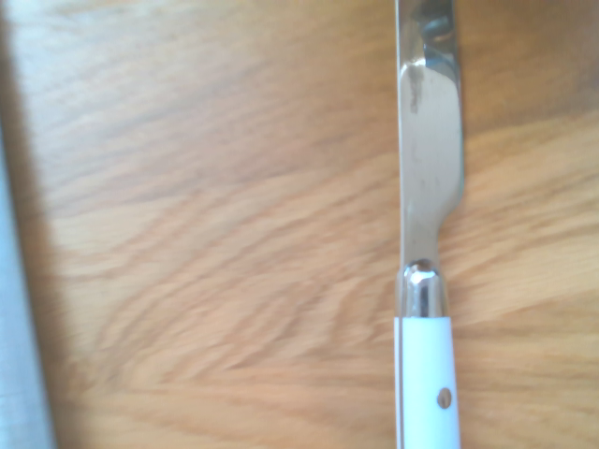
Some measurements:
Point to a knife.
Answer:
(427, 374)
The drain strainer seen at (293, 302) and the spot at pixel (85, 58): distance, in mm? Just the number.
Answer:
Not in this picture.
